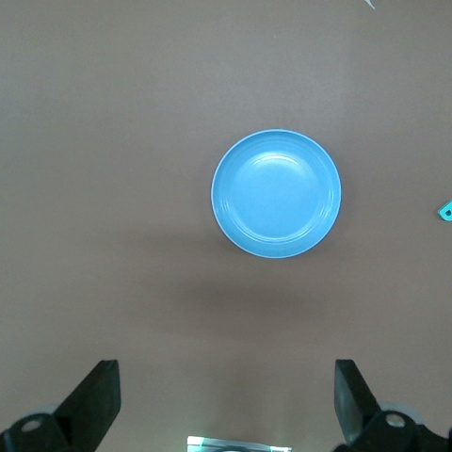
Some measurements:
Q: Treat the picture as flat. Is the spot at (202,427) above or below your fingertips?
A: below
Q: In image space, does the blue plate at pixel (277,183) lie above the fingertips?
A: yes
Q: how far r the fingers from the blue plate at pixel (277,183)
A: 43.0 centimetres
